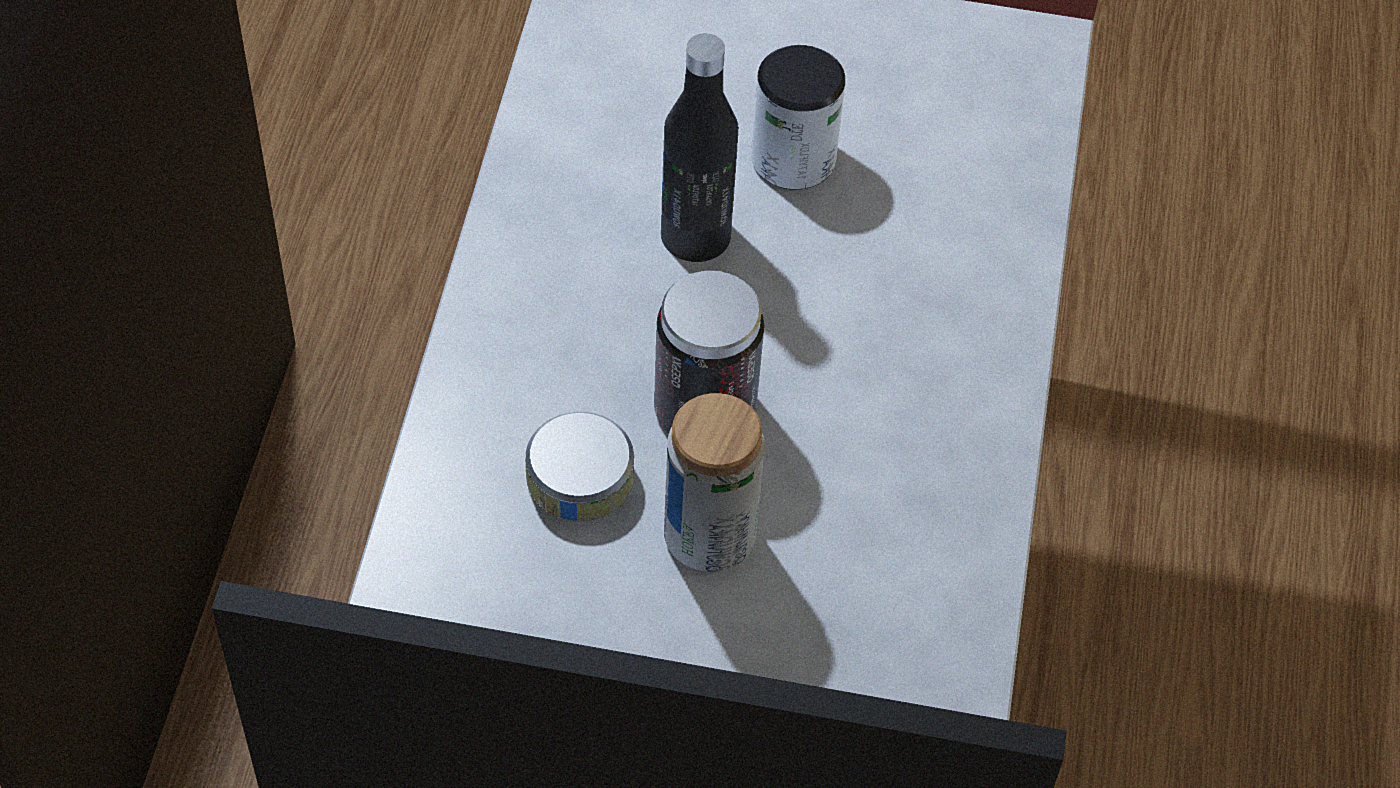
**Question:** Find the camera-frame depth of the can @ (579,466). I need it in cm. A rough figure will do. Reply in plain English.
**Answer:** By my estimate, the can @ (579,466) is 189 cm from the camera.

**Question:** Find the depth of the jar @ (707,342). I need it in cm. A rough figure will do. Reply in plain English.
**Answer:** By my estimate, the jar @ (707,342) is 184 cm from the camera.

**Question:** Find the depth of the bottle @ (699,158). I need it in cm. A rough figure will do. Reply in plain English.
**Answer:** By my estimate, the bottle @ (699,158) is 194 cm from the camera.

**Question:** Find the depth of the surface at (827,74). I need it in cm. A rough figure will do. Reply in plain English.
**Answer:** By my estimate, the surface at (827,74) is 203 cm from the camera.

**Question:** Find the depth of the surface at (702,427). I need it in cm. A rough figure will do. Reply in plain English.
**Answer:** By my estimate, the surface at (702,427) is 177 cm from the camera.

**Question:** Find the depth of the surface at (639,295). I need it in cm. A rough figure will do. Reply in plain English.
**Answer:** By my estimate, the surface at (639,295) is 203 cm from the camera.

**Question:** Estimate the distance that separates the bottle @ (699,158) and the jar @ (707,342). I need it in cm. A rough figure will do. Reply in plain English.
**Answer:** The Euclidean distance from the bottle @ (699,158) to the jar @ (707,342) measures 18 cm.

